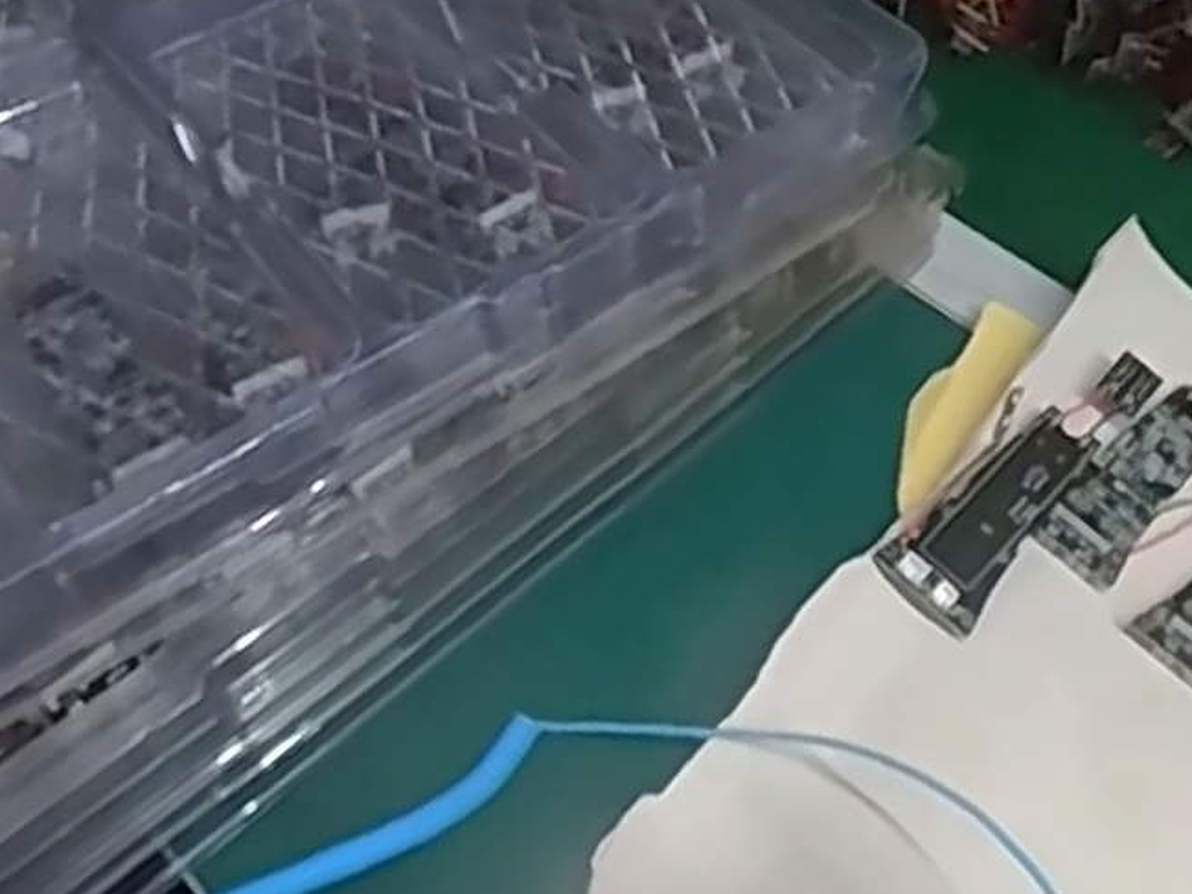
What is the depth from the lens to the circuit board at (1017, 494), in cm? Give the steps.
Edges: (1125, 353), (923, 615)
Physical size across the line of sight ≈ 10.4 cm
Size in the image = √((1125 - 923)² + (615 - 353)²) = 331 px
Focal length ≈ 1350 px
Depth = focal length · physical size / size in the image = 1350 · 10.4 / 331 = 42.4 cm
